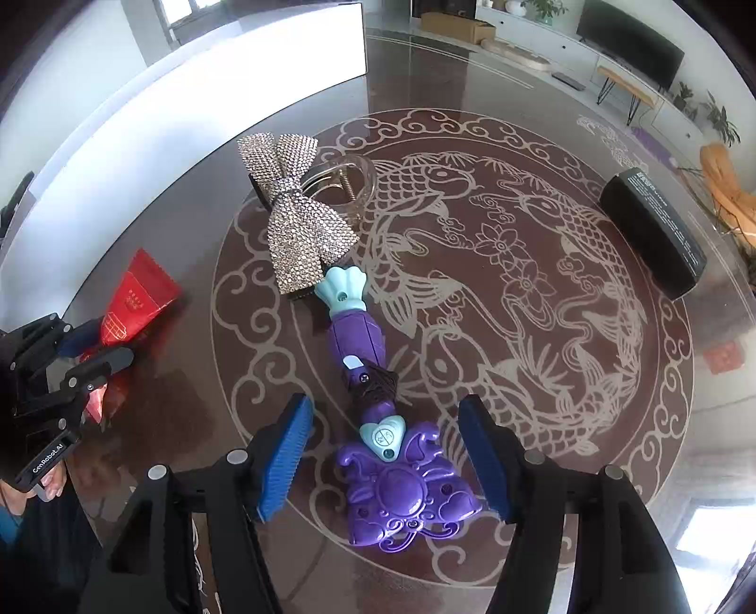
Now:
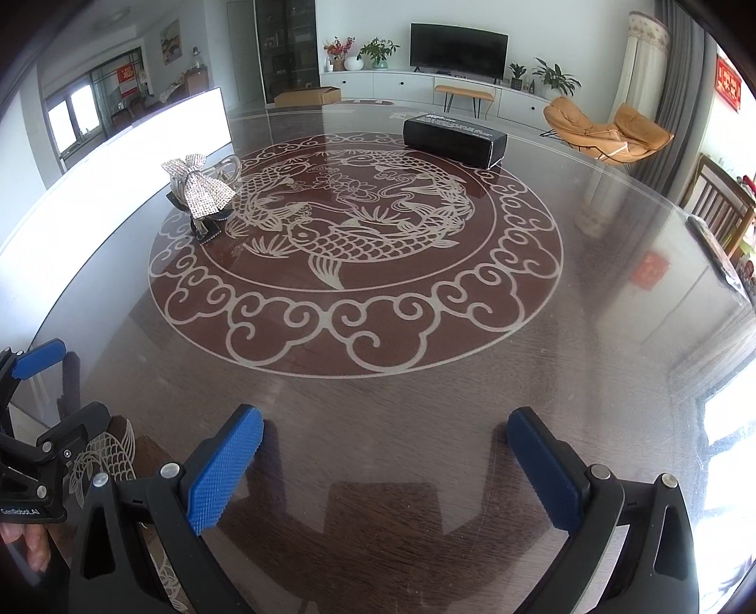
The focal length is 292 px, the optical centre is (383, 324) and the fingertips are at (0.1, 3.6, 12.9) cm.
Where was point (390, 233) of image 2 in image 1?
[545, 411]
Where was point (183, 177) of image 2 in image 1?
[269, 195]
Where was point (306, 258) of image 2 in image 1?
[434, 420]
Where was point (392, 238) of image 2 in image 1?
[542, 423]
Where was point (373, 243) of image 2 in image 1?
[520, 425]
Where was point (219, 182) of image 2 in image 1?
[329, 212]
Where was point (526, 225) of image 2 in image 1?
[665, 427]
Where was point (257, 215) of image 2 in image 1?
[383, 275]
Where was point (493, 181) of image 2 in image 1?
[669, 328]
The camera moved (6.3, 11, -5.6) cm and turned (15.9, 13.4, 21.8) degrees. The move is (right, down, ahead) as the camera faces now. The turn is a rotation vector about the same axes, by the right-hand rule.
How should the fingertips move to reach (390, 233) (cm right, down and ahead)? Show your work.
In image 1: (545, 411)
Lens distortion: noticeable, but triangulation still works here
Without the rotation = (545, 411) rotated by (-15.9, -13.4, -21.8) degrees = (511, 435)
Parallax in y = 435 - 233 = 202 px
Pixels from centre = 435 - 324 = 111 px
Depth = (focal length · move down - pixels from centre · move ahead) / parallax = (292 · 11 - 111 · (-5.6)) / 202 = (3212 - (-621.6)) / 202 = 3833.6 / 202 = 19.0 cm
Right of the camera ≈ 0.5 cm
Down from the camera ≈ -6.2 cm
From the fingertips = (right, down, depth) - fingertips = (0.5, -6.2, 19.0) - (0.1, 3.6, 12.9) = (0.4, -9.8, 6.1) cm
Between the fingers? no
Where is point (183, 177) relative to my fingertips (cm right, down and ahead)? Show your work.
In image 1: (269, 195)
Lens distortion: too large to triangulate
Depth by eye ≈ 15.5 cm
Right of the camera ≈ -14.6 cm
Down from the camera ≈ -10.8 cm
From the fingertips = (right, down, depth) - fingertips = (-14.6, -10.8, 15.5) - (0.1, 3.6, 12.9) = (-14.7, -14.4, 2.6) cm
Between the fingers? no
